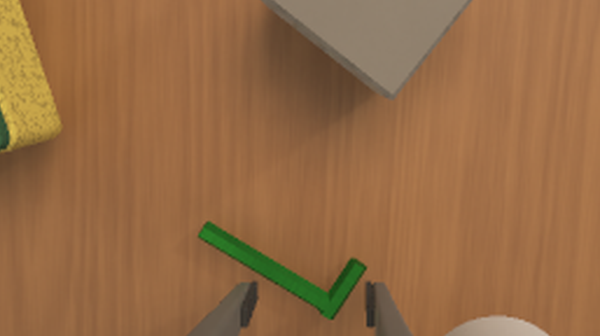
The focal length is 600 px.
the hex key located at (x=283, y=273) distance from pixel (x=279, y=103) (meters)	0.049
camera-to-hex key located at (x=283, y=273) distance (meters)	0.173
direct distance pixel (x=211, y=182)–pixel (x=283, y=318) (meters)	0.046
